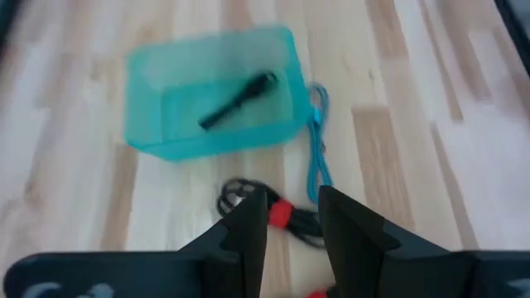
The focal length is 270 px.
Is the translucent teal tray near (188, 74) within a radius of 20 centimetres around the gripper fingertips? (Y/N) N
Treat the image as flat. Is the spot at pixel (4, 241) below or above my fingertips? below
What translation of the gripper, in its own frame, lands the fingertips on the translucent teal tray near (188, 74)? 11.8 centimetres left / 3.1 centimetres up / 27.8 centimetres forward
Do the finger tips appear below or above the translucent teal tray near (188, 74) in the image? below
